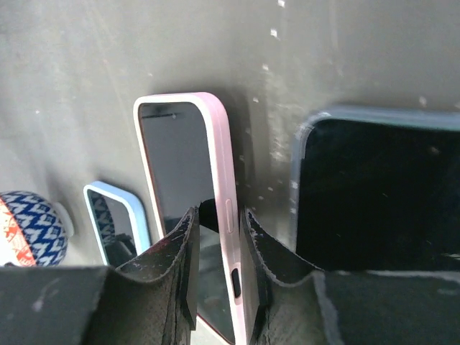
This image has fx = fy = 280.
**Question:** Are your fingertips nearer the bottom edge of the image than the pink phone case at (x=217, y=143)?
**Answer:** yes

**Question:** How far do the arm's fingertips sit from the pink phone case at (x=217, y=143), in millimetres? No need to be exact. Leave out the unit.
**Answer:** 41

